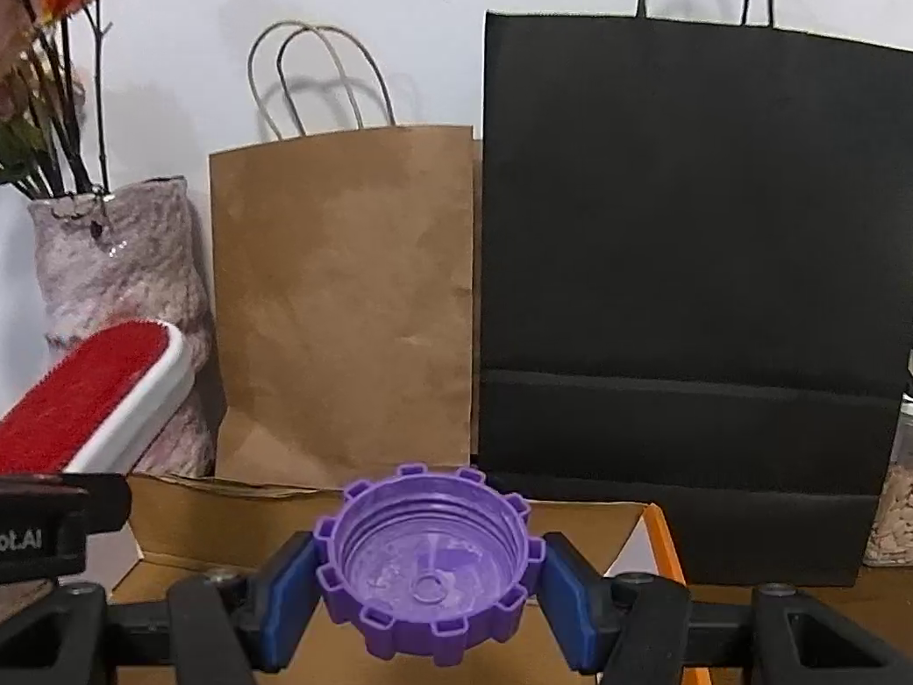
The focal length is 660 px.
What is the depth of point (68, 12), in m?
0.241
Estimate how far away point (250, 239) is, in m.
0.445
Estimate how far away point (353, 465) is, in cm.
43.6
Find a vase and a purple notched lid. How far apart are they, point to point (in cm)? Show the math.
Vase: pixel (113, 260), depth ~ 39.9 cm
Purple notched lid: pixel (430, 561), depth ~ 14.9 cm
Gap in the image plane ~ 25.0 cm
Depth gap = 39.9 - 14.9 = 25.0 cm
Total distance = sqrt(gap in the image plane**2 + depth gap**2) = sqrt(25.0**2 + 25.0**2) = 35.4 cm
